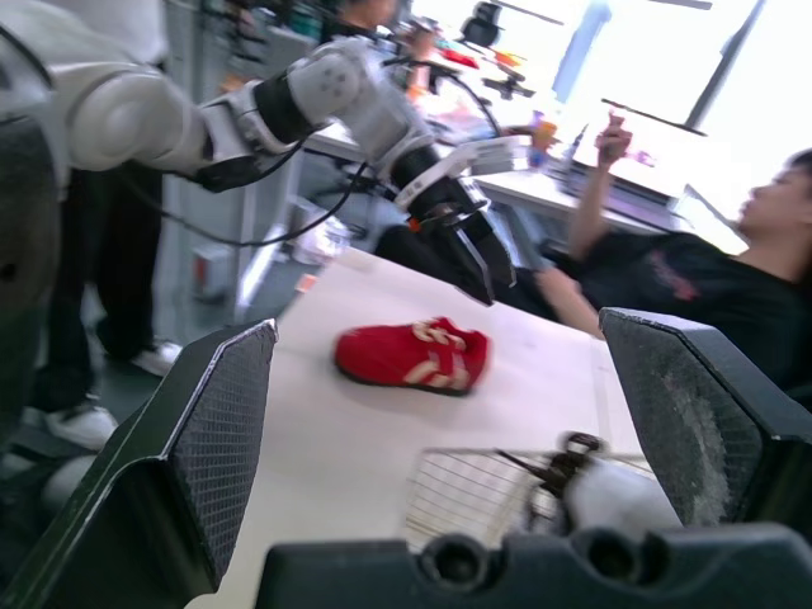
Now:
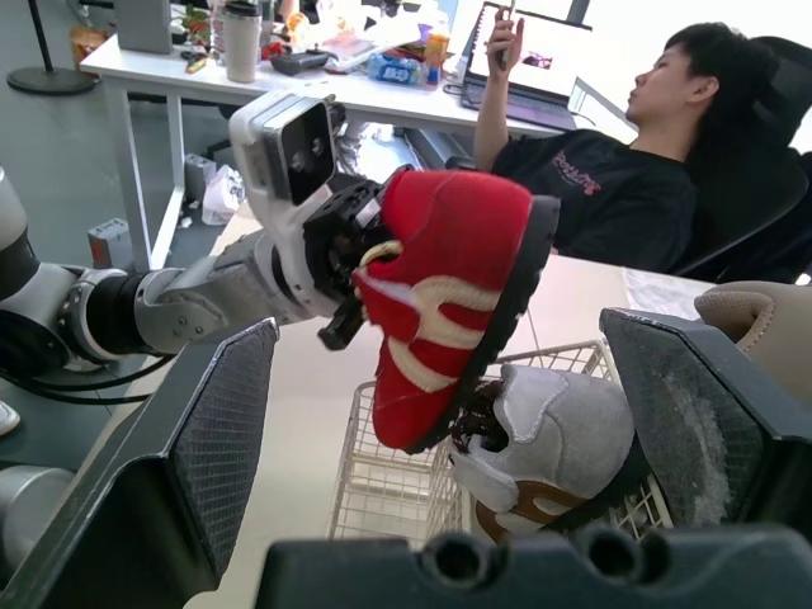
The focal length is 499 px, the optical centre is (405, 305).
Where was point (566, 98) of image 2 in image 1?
[671, 199]
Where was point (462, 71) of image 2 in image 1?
[568, 159]
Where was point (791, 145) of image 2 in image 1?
out of view
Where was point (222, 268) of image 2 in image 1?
moved
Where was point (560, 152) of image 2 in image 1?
[654, 251]
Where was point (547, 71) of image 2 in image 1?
[651, 169]
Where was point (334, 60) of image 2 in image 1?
[446, 132]
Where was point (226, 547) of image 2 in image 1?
on the gripper
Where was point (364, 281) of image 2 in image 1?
moved
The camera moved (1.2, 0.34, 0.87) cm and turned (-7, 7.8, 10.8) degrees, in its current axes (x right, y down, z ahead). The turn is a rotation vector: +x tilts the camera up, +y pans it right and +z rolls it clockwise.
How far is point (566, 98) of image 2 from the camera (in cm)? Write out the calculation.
Same point in image 1: (671, 199)
Lens distortion: small
Corrected for the turn = (671, 199) rotated by (7, -7.8, -10.8) degrees = (569, 100)
Disparity in x = 569 - 566 = 3 px, too small to triangulate
Estimated depth ~ 143.3 cm
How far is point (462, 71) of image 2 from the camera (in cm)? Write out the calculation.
Same point in image 1: (568, 159)
Lens distortion: small
Corrected for the turn = (568, 159) rotated by (7, -7.8, -10.8) degrees = (466, 73)
Disparity in x = 466 - 462 = 4 px, too small to triangulate
Estimated depth ~ 146.7 cm
